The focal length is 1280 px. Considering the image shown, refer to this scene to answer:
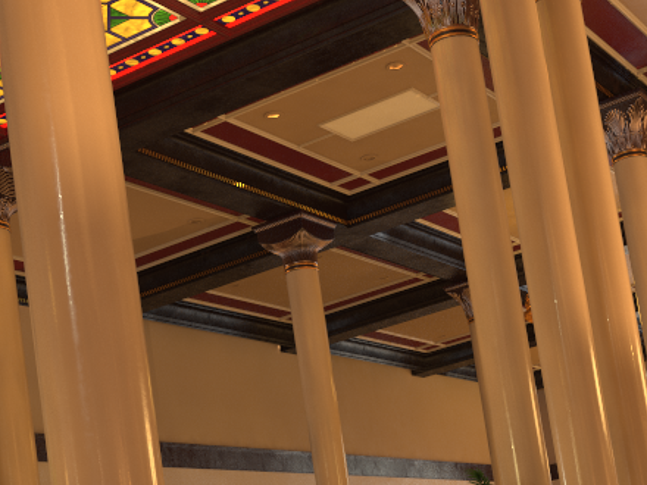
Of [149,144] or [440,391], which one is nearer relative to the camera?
[149,144]

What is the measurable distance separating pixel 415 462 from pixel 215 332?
518 cm

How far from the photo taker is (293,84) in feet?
37.3

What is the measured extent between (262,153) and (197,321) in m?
5.24

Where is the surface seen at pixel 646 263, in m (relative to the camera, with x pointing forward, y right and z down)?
(11.93, 3.02, 0.16)

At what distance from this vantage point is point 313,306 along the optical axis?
1421 centimetres

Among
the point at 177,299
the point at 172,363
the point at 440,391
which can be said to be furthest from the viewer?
the point at 440,391

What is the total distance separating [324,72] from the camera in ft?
36.8

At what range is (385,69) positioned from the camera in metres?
12.0

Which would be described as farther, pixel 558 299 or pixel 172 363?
pixel 172 363

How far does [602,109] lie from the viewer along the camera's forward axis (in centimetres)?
1238

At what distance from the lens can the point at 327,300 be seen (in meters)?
18.9

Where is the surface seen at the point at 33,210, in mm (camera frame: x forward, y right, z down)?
(4522, -927, -82)

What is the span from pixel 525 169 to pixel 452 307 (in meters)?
12.3

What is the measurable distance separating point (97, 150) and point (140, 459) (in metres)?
1.05

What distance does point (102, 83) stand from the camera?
15.5 feet

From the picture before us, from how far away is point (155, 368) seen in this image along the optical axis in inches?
699

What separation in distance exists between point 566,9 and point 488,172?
4.00 feet

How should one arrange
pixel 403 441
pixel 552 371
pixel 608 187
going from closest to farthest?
pixel 552 371, pixel 608 187, pixel 403 441

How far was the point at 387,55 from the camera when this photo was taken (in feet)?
38.5

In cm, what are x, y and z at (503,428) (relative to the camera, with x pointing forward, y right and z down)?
(868, 123, 125)

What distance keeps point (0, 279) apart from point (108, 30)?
8.22 ft
